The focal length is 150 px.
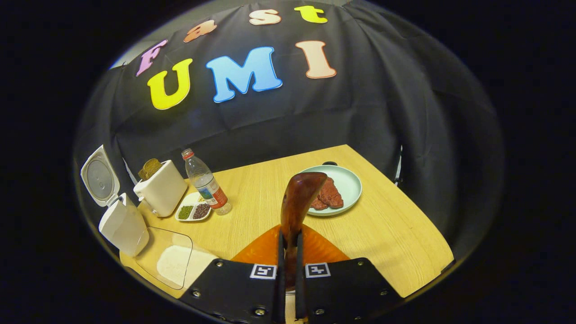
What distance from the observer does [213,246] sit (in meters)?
0.263

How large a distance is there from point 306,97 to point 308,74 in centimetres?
14.1

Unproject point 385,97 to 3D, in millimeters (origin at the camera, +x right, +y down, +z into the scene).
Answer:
(487, -384, 528)

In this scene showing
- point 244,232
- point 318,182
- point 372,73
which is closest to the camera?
point 318,182

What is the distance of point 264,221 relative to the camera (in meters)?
0.331

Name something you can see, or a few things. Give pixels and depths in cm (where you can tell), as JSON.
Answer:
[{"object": "white toaster", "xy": [162, 186]}, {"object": "cooker", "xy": [121, 225]}, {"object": "plastic bottle", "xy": [207, 184], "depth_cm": 31.4}, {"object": "dark wooden spoon", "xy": [299, 198], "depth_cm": 9.6}]

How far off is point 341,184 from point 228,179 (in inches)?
16.65

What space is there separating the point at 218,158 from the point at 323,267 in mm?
761

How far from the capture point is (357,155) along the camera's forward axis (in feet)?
1.698

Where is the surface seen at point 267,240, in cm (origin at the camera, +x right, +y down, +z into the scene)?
(-1.8, 7.2, 10.6)

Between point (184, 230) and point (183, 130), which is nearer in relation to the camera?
point (184, 230)

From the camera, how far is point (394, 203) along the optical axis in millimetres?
274

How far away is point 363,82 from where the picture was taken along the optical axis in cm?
53.7

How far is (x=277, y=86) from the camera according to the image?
565 mm

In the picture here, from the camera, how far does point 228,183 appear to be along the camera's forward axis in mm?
516

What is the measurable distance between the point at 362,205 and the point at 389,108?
0.586m

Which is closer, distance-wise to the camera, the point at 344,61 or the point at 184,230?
the point at 184,230

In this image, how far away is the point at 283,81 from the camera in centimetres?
55.6
